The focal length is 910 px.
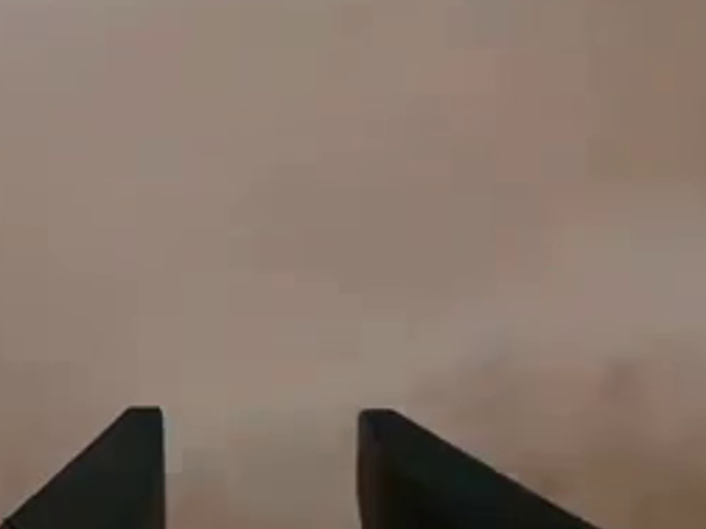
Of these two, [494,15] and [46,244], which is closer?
[46,244]

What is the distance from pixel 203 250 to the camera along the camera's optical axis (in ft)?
0.516

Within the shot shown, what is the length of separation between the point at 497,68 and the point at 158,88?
69 mm

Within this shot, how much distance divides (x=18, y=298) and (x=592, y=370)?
0.352ft

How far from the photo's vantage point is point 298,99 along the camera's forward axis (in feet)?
0.559

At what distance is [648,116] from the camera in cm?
19.9

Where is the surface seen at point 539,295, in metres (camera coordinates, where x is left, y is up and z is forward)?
(-0.034, -0.006, 0.180)

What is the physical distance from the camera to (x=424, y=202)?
0.576ft

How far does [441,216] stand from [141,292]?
5.9 cm

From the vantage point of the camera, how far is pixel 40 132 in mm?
150

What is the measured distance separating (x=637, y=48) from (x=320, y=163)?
76 mm

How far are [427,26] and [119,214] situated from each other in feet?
0.240

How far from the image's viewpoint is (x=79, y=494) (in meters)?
0.075

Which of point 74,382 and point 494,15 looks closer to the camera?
point 74,382

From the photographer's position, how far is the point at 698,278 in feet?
0.640

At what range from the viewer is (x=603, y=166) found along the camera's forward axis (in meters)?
0.192

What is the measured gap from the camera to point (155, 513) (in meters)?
0.079

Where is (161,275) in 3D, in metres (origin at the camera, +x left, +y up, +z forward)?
(0.033, -0.002, 0.153)

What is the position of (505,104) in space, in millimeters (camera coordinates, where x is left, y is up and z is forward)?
(-29, 31, 187)

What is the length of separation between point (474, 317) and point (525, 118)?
0.042 m
